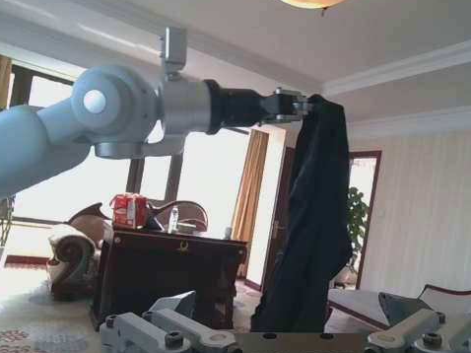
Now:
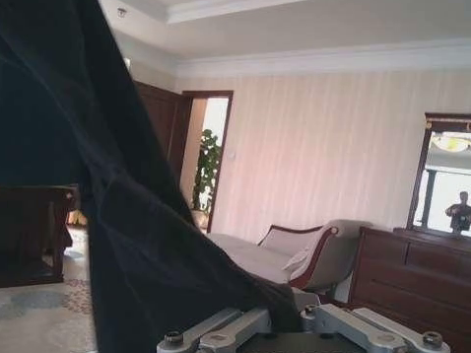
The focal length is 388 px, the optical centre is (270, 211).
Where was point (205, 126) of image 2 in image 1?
[351, 184]
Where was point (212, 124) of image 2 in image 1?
[359, 183]
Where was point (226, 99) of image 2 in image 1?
[373, 158]
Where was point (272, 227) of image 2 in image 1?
[427, 286]
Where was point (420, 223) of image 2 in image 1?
out of view
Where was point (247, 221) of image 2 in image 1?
[399, 279]
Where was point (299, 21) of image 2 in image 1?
[453, 82]
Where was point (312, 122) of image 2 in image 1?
[469, 178]
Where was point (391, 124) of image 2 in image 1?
out of view
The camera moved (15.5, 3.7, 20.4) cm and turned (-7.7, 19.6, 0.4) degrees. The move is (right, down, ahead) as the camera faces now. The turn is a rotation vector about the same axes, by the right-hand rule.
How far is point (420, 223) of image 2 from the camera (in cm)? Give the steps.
Same point in image 1: out of view, so can't triangulate
Depth by eye ≈ 323.0 cm
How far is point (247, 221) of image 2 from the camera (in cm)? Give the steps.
Same point in image 1: (399, 279)
Lens distortion: small
Corrected for the turn = (399, 279) rotated by (7.7, -19.6, -0.4) degrees = (261, 223)
Disparity in x = 261 - 247 = 14 px
Pixels from centre = 261 - 270 = -9 px
Depth = (focal length · move right - pixels from centre · move ahead) / disparity = (388 · 15.5 - (-9) · 20.4) / 14 = (6014 - (-183.6)) / 14 = 6197.6 / 14 = 442.7 cm
